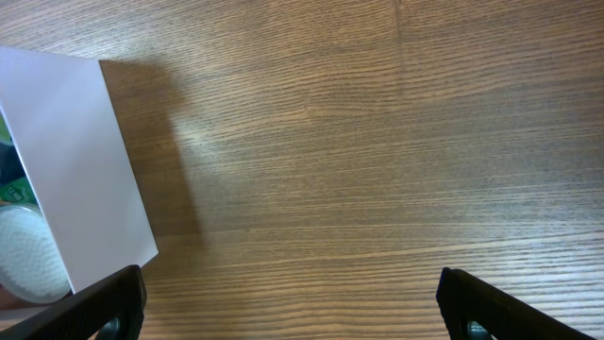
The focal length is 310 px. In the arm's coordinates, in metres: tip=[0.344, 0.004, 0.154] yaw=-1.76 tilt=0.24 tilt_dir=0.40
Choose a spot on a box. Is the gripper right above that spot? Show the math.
Box: at (55, 103)
Going straight down, the gripper lands at: (327, 166)
Offset right in the picture: about -0.195 m
Offset up in the picture: about 0.052 m
Picture right, in the arm's axes = (cos(yaw), sin(yaw)) = (cos(-1.76), sin(-1.76)) = (-0.188, -0.982)
Picture up, in the arm's axes = (-sin(yaw), cos(yaw)) = (0.982, -0.188)
Move = offset right * picture right + offset up * picture up = -0.195 * (-0.188, -0.982) + 0.052 * (0.982, -0.188) = (0.088, 0.182) m
Goal = tip + move = (0.344, 0.004) + (0.088, 0.182) = (0.432, 0.186) m
Distance to move = sqrt(0.088^2 + 0.182^2) = 0.202 m
Lined up (within 0.02 m)? 0.202 >= 0.02, so no
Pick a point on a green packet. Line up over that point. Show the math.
Green packet: at (15, 192)
Going straight down, the gripper lands at: (327, 166)
Offset right in the picture: about -0.218 m
Offset up in the picture: about -0.009 m
Picture right, in the arm's axes = (cos(yaw), sin(yaw)) = (cos(-1.76), sin(-1.76)) = (-0.188, -0.982)
Picture up, in the arm's axes = (-sin(yaw), cos(yaw)) = (0.982, -0.188)
Move = offset right * picture right + offset up * picture up = -0.218 * (-0.188, -0.982) + (-0.009) * (0.982, -0.188) = (0.032, 0.216) m
Goal = tip + move = (0.344, 0.004) + (0.032, 0.216) = (0.376, 0.220) m
Distance to move = sqrt(0.032^2 + 0.216^2) = 0.218 m
Lined up already (within 0.02 m)? 0.218 >= 0.02, so no
